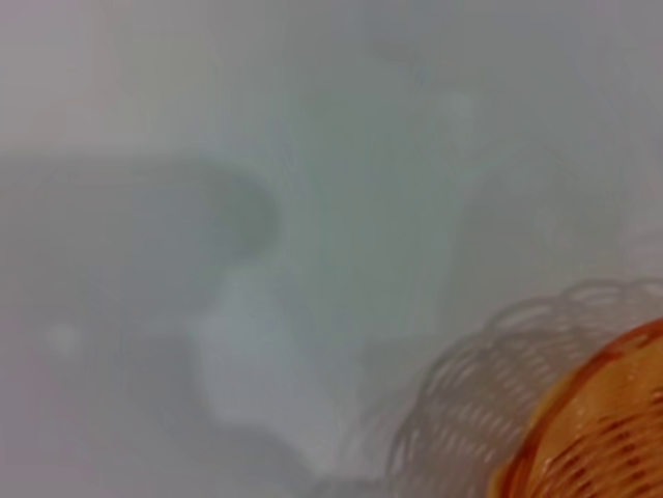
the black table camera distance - not in frame
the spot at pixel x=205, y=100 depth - 8.7 inches
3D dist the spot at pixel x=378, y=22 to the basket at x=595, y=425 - 6.6 inches
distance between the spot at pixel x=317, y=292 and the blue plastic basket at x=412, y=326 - not in the image
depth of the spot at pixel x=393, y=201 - 9.2 inches
